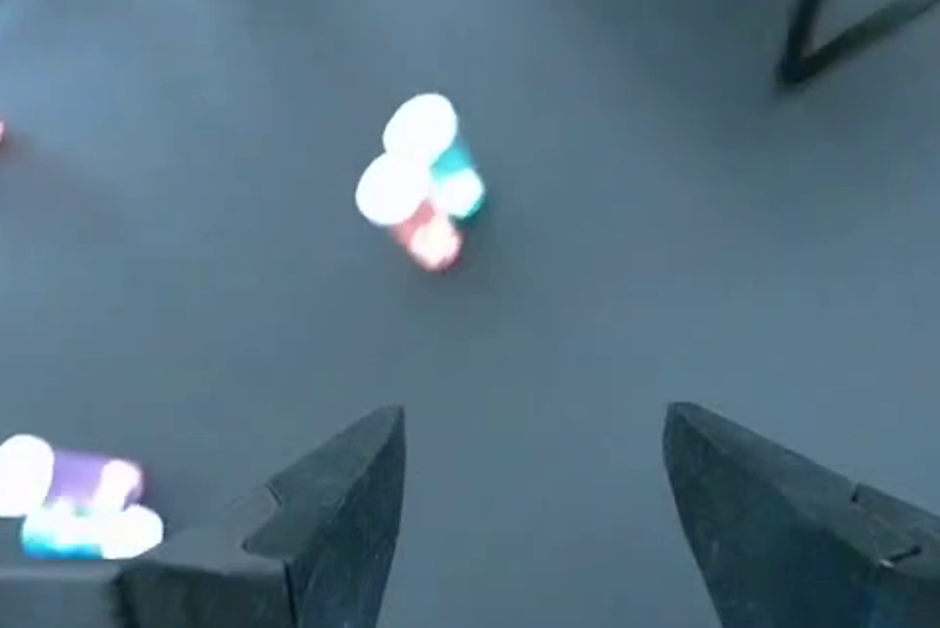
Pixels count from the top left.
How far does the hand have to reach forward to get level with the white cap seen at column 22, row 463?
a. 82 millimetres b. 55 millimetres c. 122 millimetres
c.
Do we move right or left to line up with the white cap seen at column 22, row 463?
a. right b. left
b.
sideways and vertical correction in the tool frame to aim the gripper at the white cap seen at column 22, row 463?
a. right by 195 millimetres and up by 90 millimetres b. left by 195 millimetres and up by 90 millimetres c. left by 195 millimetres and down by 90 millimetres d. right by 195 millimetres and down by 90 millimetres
c.
